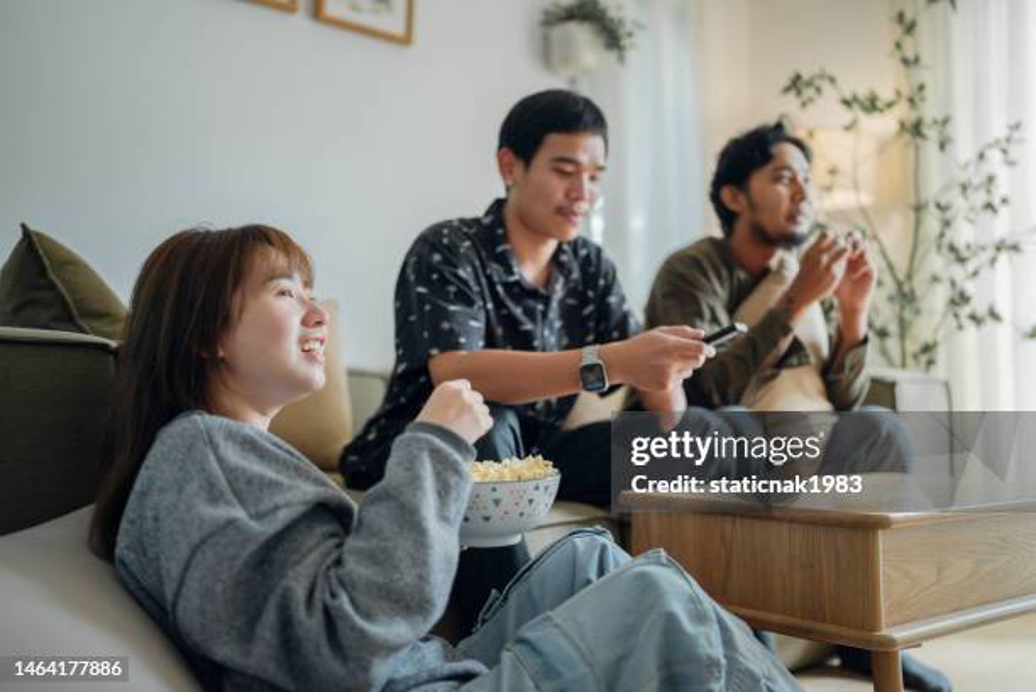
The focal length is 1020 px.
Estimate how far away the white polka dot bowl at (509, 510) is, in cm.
113.8
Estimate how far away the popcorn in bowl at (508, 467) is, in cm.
118.0
